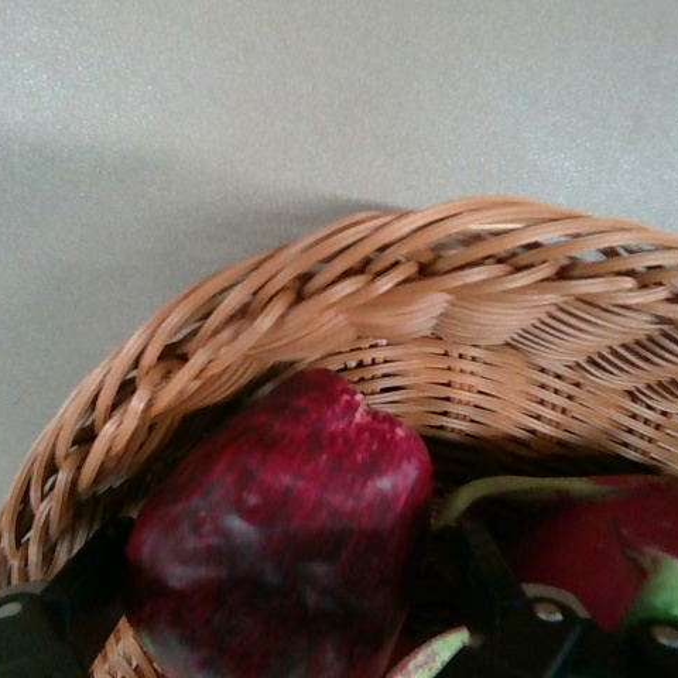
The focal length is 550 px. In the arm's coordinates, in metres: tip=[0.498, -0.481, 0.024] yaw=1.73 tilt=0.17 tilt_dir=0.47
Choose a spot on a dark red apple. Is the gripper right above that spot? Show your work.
Dark red apple: at (283, 536)
Where the gripper would land: (295, 502)
Error right in the picture ≈ -0.001 m
Error up in the picture ≈ 0.031 m (as if seen from straight overhead; perspective puts the point's pixel below the landing spot)
Picture right, in the arm's axes = (cos(yaw), sin(yaw)) = (cos(1.73), sin(1.73)) = (-0.159, 0.987)
Picture up, in the arm's axes = (-sin(yaw), cos(yaw)) = (-0.987, -0.159)
Move = error right × picture right + error up × picture up = -0.001 × (-0.159, 0.987) + 0.031 × (-0.987, -0.159) = (-0.030, -0.006) m
Target = tip + move = (0.498, -0.481) + (-0.030, -0.006) = (0.468, -0.487) m
Length of the move = √((-0.030)² + (-0.006)²) = 0.031 m
Lined up (within 0.02 m)? 0.031 ≥ 0.02, so no
